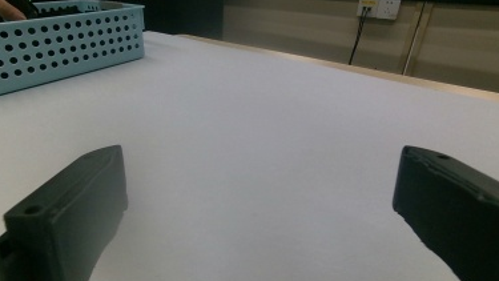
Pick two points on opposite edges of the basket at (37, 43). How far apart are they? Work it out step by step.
True size ≈ 7.9 cm
Opposite edges: (38, 19), (53, 79)
Size in the image = √((53 − 38)² + (79 − 19)²) = 62 px
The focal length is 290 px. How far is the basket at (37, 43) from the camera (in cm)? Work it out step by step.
Depth = focal length × true size / size in the image = 290 × 7.9 / 62 = 37.0 cm
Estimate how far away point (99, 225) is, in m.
0.07
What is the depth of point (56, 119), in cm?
30.9
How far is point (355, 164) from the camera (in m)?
0.24
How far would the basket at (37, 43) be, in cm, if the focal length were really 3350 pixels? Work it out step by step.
Depth = focal length × true size / size in the image = 3350 × 7.9 / 62 = 426.9 cm
